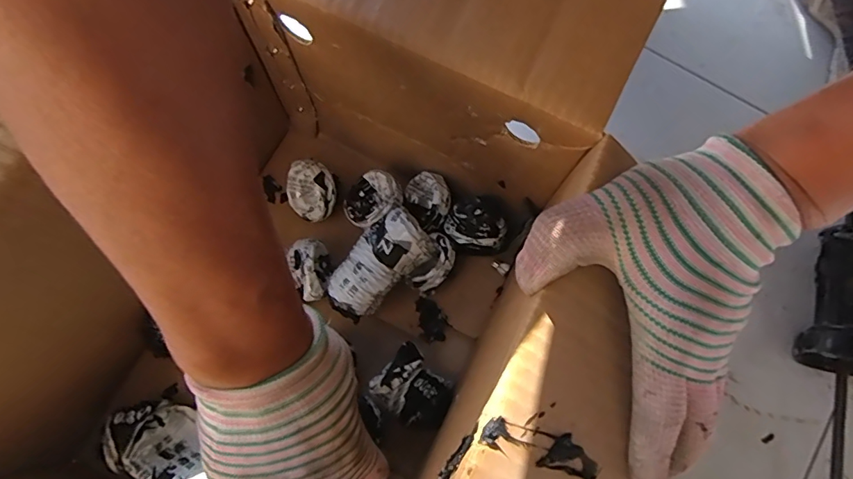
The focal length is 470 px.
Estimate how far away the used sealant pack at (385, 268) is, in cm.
37.8
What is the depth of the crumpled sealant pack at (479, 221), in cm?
40.2
